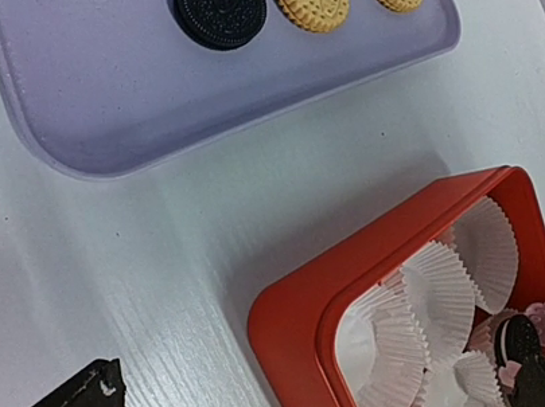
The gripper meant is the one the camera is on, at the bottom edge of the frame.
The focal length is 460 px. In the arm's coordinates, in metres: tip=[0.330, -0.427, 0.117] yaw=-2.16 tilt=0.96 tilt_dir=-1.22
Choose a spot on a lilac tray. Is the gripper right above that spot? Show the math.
Lilac tray: at (109, 90)
Spot straight below the gripper: (155, 340)
Gap right in the image ≈ -0.030 m
Gap up in the image ≈ 0.101 m
Image right, in the arm's axes = (cos(yaw), sin(yaw)) = (cos(-2.16), sin(-2.16)) = (-0.556, -0.831)
Image up, in the arm's axes = (-sin(yaw), cos(yaw)) = (0.831, -0.556)
Move = gap right · image right + gap up · image up = -0.030 · (-0.556, -0.831) + 0.101 · (0.831, -0.556) = (0.101, -0.031) m
New position = tip + move = (0.330, -0.427) + (0.101, -0.031) = (0.431, -0.458) m
Length of the move = √(0.101² + (-0.031)²) = 0.106 m
Lined up (within 0.02 m)? 0.106 ≥ 0.02, so no
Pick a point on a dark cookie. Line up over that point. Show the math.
Dark cookie: at (220, 3)
Spot straight below the gripper: (155, 340)
Gap right in the image ≈ 0.010 m
Gap up in the image ≈ 0.152 m
Image right, in the arm's axes = (cos(yaw), sin(yaw)) = (cos(-2.16), sin(-2.16)) = (-0.556, -0.831)
Image up, in the arm's axes = (-sin(yaw), cos(yaw)) = (0.831, -0.556)
Move = gap right · image right + gap up · image up = 0.010 · (-0.556, -0.831) + 0.152 · (0.831, -0.556) = (0.121, -0.093) m
New position = tip + move = (0.330, -0.427) + (0.121, -0.093) = (0.451, -0.520) m
Length of the move = √(0.121² + (-0.093)²) = 0.153 m
Lined up already (within 0.02 m)? 0.153 ≥ 0.02, so no
